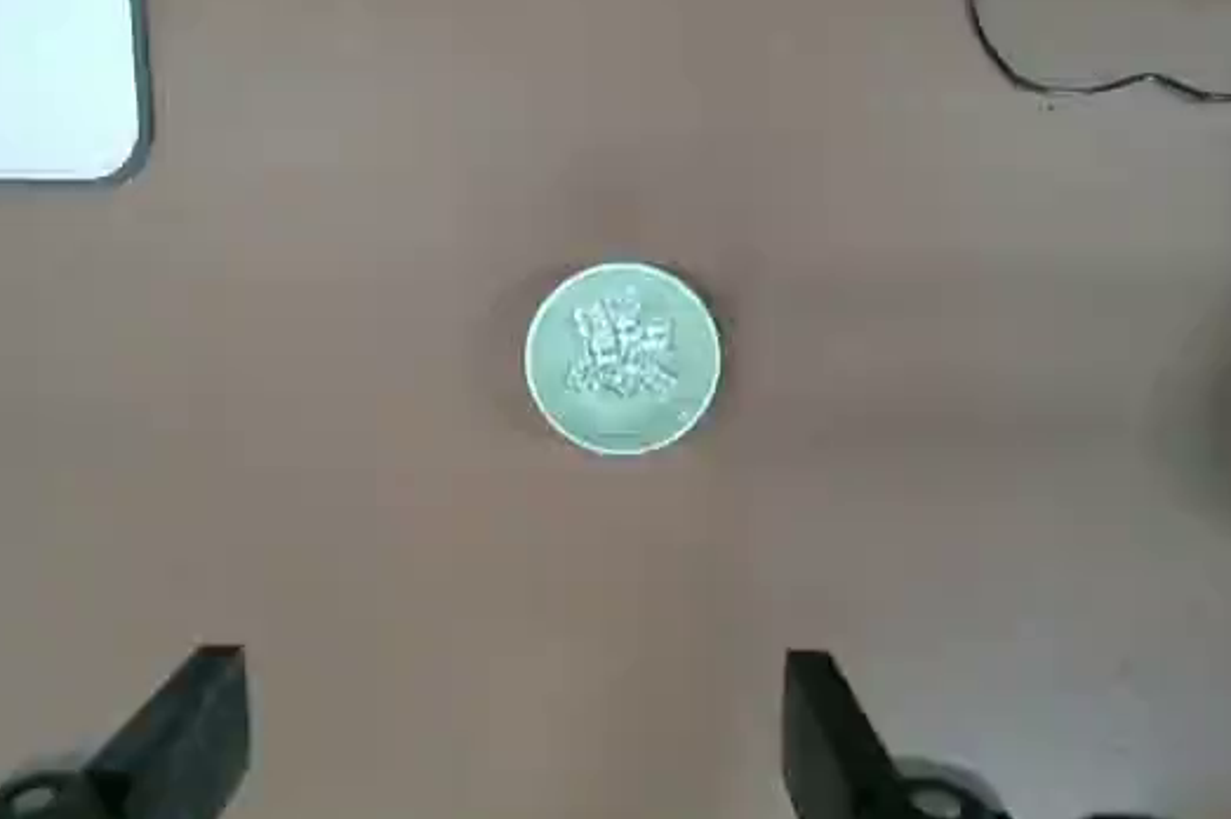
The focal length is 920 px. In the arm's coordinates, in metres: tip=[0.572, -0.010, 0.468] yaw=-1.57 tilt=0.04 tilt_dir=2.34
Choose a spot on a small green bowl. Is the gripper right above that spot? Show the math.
Small green bowl: at (622, 361)
Spot straight below the gripper: (587, 340)
Gap right in the picture ≈ 0.022 m
Gap up in the picture ≈ -0.013 m
Picture right, in the arm's axes = (cos(yaw), sin(yaw)) = (cos(-1.57), sin(-1.57)) = (0.001, -1.000)
Picture up, in the arm's axes = (-sin(yaw), cos(yaw)) = (1.000, 0.001)
Move = gap right · picture right + gap up · picture up = 0.022 · (0.001, -1.000) + (-0.013) · (1.000, 0.001) = (-0.013, -0.022) m
New position = tip + move = (0.572, -0.010) + (-0.013, -0.022) = (0.559, -0.032) m
Length of the move = √((-0.013)² + (-0.022)²) = 0.026 m
Lined up (within 0.02 m)? 0.026 ≥ 0.02, so no
